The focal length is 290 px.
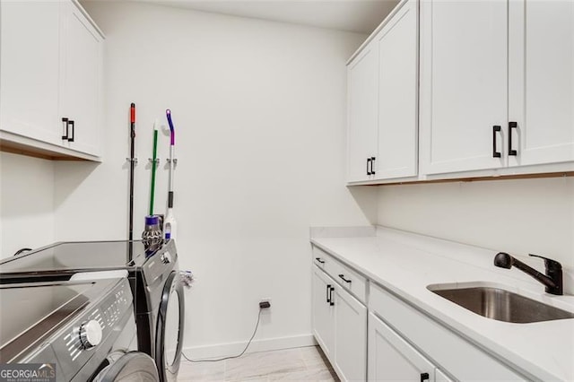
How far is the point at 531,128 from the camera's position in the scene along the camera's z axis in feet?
3.09

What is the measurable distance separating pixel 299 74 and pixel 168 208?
145 cm

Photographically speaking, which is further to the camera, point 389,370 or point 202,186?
point 202,186

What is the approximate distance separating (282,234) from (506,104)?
165cm

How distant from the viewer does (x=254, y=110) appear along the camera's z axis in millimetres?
2238

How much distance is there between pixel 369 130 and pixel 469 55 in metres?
0.84

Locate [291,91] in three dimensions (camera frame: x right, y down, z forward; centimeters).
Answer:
(3, -79, 230)

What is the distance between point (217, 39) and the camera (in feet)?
7.14

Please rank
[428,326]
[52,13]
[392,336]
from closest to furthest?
[428,326]
[392,336]
[52,13]

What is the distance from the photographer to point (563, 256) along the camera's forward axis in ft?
3.69

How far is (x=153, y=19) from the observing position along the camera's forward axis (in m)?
2.07

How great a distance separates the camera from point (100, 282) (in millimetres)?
948

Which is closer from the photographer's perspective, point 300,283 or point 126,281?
point 126,281

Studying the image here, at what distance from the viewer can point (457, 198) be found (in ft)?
5.39

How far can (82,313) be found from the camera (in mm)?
700

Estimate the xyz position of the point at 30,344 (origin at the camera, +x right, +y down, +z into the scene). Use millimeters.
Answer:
(-508, 305, 570)

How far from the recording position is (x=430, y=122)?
139cm

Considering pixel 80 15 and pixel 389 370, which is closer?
pixel 389 370

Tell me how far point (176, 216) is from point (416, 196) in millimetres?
1722

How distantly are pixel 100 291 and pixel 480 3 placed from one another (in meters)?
1.69

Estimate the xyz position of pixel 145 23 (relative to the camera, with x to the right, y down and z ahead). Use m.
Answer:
(-1.01, -1.20, 2.06)

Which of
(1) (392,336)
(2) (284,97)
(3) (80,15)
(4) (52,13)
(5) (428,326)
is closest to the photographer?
(5) (428,326)

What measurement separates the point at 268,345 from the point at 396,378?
52.0 inches
